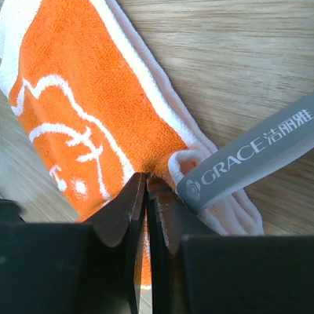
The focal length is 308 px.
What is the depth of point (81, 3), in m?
0.150
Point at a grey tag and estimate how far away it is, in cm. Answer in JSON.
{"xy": [264, 148], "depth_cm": 9.7}
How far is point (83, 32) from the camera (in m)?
0.154
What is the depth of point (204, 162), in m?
0.108
